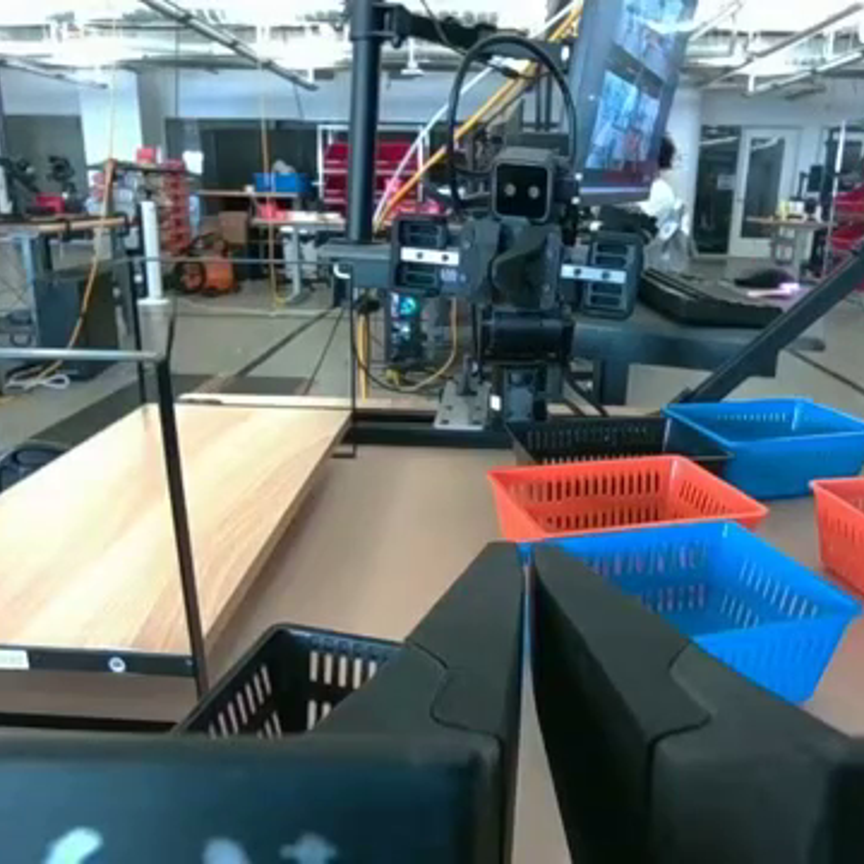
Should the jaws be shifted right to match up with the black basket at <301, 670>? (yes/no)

No

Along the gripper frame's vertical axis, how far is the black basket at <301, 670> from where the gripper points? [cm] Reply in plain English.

In the gripper's own frame, the vertical correction needed to align with the black basket at <301, 670> is 16.1 centimeters down.

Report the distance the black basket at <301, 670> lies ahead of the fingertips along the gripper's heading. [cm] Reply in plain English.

Counting only the direction the gripper points, the black basket at <301, 670> is ahead of the jaw tips by 19.6 centimeters.

